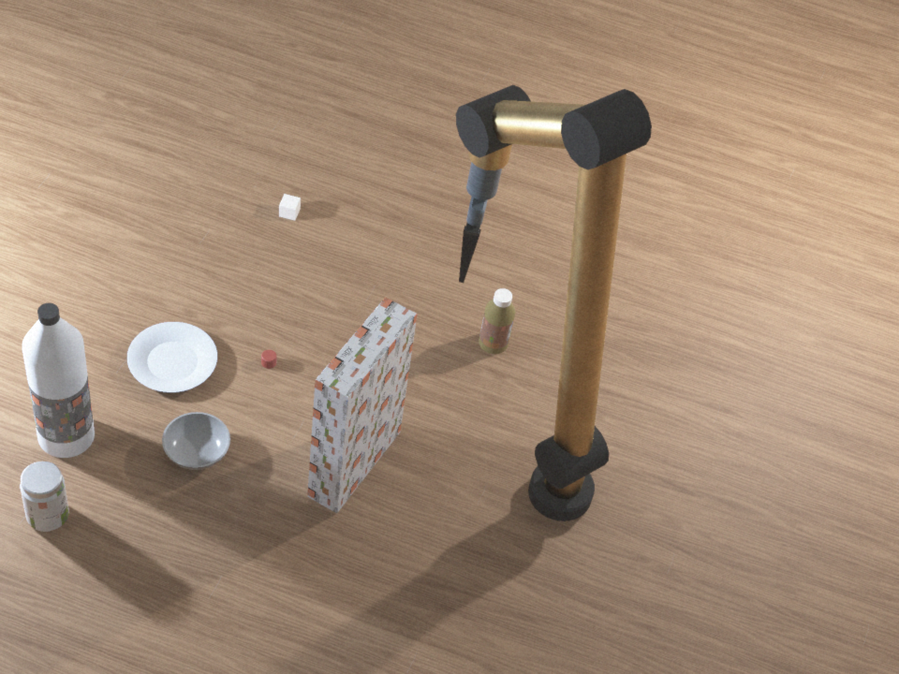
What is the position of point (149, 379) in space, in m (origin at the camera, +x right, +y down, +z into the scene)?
(-0.490, 0.070, 2.554)

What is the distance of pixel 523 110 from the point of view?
2.106 meters

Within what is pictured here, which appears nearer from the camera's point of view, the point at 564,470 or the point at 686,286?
the point at 564,470

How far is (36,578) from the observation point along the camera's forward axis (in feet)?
7.618

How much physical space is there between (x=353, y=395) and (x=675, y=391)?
0.686 meters

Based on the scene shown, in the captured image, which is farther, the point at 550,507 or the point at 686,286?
the point at 686,286

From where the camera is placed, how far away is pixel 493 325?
2.622 meters

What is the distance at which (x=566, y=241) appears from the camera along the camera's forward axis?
112.64 inches

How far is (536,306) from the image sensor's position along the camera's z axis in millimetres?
2756

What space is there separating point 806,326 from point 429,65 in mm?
915

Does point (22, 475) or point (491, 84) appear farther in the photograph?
point (491, 84)

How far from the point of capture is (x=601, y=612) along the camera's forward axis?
2.388m

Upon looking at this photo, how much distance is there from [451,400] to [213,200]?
59.9 cm

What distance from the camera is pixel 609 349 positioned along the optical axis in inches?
106.82

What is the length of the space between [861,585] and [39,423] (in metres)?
1.307

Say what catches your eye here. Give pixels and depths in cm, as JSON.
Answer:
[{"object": "jar", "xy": [44, 496], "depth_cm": 229.6}, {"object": "cylinder", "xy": [269, 358], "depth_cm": 259.5}]

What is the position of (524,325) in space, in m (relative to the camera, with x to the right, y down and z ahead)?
(0.131, -0.020, 2.727)

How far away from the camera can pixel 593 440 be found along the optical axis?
7.870 feet
